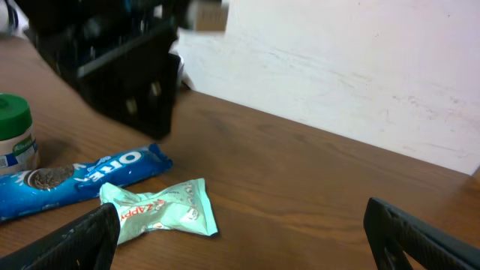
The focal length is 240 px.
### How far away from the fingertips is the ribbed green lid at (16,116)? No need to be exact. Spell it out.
eleven inches

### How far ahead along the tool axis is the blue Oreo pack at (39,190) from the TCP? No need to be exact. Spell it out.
five inches

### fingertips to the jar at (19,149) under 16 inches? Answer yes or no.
yes

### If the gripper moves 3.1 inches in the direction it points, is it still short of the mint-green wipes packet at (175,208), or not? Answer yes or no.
yes

